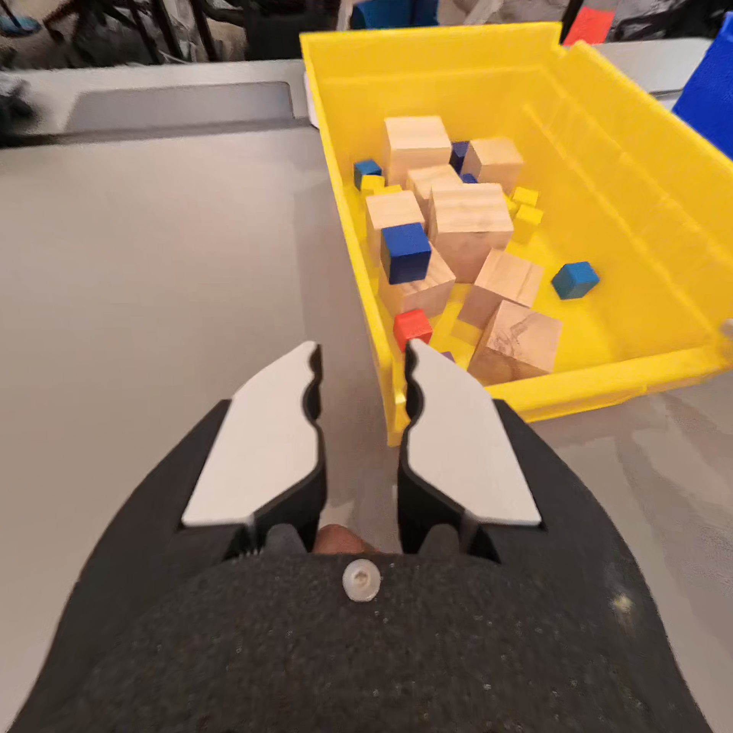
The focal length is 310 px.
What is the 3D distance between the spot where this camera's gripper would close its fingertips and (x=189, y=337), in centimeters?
15.3

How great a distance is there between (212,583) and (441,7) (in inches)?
146.16

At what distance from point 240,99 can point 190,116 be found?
6.7cm

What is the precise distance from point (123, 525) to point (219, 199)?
0.32 m

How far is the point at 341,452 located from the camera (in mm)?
191

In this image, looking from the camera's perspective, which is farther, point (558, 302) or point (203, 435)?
point (558, 302)

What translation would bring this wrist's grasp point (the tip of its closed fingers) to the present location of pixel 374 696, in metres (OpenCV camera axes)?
(0.002, 0.051, -0.105)

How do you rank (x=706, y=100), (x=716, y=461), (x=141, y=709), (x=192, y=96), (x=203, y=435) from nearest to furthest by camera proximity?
(x=141, y=709) < (x=203, y=435) < (x=716, y=461) < (x=706, y=100) < (x=192, y=96)

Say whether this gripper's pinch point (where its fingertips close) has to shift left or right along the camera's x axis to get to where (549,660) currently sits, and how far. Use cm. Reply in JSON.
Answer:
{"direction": "right", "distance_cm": 2.6}

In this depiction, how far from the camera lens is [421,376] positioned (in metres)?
0.10

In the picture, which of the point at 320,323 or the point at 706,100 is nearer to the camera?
the point at 320,323

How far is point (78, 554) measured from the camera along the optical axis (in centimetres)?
16.3

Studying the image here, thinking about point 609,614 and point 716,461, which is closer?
point 609,614

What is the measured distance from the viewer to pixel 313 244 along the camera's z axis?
0.892 ft

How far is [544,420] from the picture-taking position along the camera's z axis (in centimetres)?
20.4

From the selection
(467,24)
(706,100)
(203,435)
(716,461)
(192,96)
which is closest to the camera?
(203,435)

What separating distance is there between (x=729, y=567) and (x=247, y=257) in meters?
0.38

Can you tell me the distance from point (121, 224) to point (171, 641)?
13.68 inches

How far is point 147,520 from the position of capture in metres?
0.06

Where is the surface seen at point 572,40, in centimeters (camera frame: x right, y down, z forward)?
(91.2, -144.0, 135.9)

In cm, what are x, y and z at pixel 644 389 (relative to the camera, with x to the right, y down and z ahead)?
(14.9, 1.3, 16.5)

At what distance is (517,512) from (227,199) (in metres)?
0.34

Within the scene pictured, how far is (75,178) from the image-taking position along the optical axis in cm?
30.5

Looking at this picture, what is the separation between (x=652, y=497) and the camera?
0.601ft

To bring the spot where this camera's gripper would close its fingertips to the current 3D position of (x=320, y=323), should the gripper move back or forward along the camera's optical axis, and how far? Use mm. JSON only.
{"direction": "forward", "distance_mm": 91}

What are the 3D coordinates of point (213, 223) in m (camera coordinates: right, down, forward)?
(-0.140, -0.130, 0.281)

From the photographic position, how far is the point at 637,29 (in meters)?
2.02
